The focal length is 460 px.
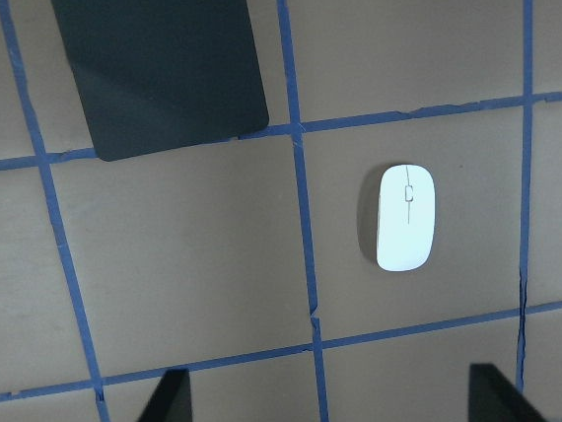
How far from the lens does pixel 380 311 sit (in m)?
0.51

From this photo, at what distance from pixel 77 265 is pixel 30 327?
84 millimetres

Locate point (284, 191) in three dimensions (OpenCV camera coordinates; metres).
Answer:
(0.004, -0.019, 0.460)

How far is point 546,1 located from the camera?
1.437 feet

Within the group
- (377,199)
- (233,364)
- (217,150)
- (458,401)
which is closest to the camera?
(217,150)

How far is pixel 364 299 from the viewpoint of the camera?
49.9 cm

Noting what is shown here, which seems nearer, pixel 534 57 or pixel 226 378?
pixel 534 57

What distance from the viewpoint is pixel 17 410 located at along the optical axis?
492mm

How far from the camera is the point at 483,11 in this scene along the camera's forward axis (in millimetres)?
434

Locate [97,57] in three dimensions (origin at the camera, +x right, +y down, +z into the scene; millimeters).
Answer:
(-163, -136, 410)

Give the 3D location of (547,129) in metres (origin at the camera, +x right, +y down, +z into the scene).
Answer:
(0.278, -0.085, 0.471)

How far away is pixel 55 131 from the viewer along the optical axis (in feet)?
1.39

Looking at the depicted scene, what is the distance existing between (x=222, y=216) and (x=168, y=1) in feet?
0.66

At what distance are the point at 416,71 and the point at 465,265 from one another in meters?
0.22

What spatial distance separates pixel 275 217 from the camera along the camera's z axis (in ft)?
1.53

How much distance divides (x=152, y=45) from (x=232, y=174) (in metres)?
0.14

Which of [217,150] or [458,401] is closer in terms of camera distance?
[217,150]

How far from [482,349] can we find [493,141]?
0.24 m

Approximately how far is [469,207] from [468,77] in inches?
5.28

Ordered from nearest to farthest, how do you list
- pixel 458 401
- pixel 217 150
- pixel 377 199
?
pixel 217 150, pixel 377 199, pixel 458 401

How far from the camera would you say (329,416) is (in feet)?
1.75

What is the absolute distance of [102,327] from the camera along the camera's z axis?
47.8cm

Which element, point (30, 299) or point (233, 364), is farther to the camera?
point (233, 364)
